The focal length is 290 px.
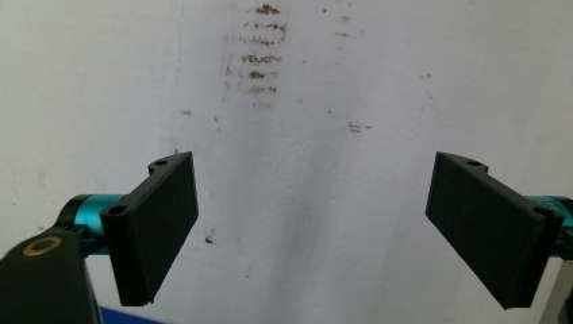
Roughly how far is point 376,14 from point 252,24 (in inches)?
3.39

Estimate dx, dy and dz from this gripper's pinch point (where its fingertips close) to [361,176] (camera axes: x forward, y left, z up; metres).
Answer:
(0.102, -0.045, -0.003)

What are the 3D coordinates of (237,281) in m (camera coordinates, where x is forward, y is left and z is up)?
(0.240, 0.041, -0.098)

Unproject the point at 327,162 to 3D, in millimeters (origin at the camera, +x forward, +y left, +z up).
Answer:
(217, -30, 0)

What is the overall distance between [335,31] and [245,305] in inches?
8.83

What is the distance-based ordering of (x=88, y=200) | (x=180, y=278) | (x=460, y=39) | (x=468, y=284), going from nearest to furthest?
(x=88, y=200) < (x=460, y=39) < (x=468, y=284) < (x=180, y=278)

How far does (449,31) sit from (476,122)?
0.209ft

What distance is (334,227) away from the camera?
0.224 meters

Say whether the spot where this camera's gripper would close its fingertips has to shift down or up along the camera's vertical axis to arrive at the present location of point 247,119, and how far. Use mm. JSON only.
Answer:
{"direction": "up", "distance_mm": 39}

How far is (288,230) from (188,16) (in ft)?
0.577

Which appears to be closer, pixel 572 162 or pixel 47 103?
pixel 572 162

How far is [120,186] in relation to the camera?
24.1cm

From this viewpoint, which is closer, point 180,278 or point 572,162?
point 572,162

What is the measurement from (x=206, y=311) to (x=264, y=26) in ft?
0.764

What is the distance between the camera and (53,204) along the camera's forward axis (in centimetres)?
25.2

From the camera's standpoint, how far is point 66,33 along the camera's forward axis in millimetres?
226

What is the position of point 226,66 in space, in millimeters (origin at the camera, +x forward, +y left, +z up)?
(215, 44, 70)

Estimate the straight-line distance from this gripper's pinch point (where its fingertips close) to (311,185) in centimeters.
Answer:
10.8

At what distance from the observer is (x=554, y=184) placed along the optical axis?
0.201 metres

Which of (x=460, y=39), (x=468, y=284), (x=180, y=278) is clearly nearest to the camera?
(x=460, y=39)

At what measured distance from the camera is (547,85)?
0.192 m

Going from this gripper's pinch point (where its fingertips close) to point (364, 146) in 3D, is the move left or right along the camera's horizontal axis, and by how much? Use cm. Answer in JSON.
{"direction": "right", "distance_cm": 4.6}

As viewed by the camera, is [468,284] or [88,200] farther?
[468,284]

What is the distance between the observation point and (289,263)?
0.763 ft

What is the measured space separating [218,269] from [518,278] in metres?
0.214

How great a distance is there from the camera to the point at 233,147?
224 millimetres

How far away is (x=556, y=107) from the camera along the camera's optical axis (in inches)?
7.61
